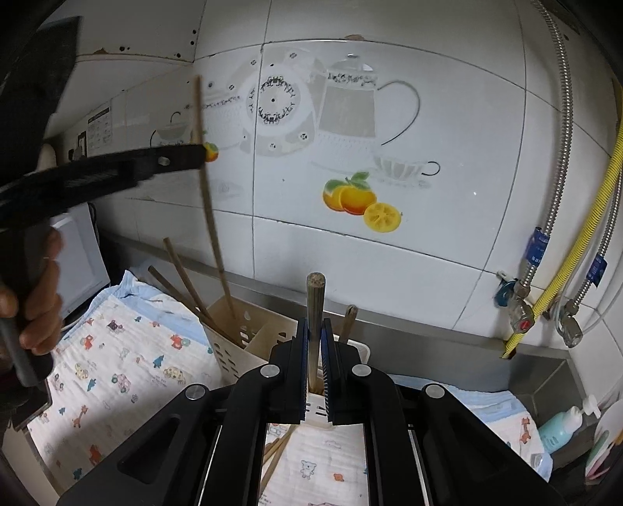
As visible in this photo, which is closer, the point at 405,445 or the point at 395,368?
the point at 405,445

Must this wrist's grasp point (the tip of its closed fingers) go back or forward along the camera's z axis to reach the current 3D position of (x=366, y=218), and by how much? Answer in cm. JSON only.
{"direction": "forward", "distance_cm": 15.7}

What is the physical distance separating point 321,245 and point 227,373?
228mm

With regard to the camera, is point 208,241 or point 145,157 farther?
point 208,241

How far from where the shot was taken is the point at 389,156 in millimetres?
241

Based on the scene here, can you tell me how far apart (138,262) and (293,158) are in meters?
0.436

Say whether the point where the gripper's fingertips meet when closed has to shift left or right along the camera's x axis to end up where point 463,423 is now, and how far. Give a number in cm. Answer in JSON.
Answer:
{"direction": "right", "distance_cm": 4.4}

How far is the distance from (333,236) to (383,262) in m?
0.075

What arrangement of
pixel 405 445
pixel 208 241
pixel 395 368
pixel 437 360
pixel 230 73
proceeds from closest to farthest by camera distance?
pixel 405 445 → pixel 230 73 → pixel 437 360 → pixel 395 368 → pixel 208 241

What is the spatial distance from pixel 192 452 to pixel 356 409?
0.052 meters

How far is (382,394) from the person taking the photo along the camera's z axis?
66 millimetres

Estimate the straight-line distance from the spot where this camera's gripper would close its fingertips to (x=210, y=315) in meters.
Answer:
0.196

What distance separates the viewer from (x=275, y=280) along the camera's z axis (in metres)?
0.379

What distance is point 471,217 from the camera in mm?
239

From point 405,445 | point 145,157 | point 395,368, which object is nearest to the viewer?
point 405,445

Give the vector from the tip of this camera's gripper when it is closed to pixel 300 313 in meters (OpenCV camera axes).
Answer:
(-0.017, 0.037, 0.226)

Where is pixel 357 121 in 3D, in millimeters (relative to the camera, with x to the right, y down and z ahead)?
(53, -162, 232)

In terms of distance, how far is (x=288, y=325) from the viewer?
282mm

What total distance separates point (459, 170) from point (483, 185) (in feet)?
0.118

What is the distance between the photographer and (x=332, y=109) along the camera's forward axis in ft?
0.765

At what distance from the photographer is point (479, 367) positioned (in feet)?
1.002

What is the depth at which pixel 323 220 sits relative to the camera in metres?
0.306

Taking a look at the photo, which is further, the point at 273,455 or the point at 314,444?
the point at 314,444

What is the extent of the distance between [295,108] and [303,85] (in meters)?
0.032

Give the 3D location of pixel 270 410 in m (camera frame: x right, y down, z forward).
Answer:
(-0.013, 0.047, 0.067)

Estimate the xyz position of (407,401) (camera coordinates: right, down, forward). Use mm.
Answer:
(33, 47, 67)

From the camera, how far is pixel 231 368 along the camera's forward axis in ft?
0.931
